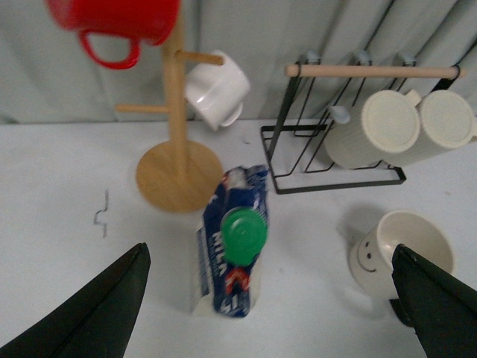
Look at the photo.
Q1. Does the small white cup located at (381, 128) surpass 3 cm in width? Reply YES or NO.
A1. YES

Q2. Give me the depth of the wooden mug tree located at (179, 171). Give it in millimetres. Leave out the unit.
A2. 410

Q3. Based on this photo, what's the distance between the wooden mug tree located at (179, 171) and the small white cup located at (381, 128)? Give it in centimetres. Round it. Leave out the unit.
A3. 26

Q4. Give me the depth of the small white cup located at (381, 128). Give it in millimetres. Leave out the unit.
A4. 326

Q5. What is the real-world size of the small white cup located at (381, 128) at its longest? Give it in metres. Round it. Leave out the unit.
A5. 0.11

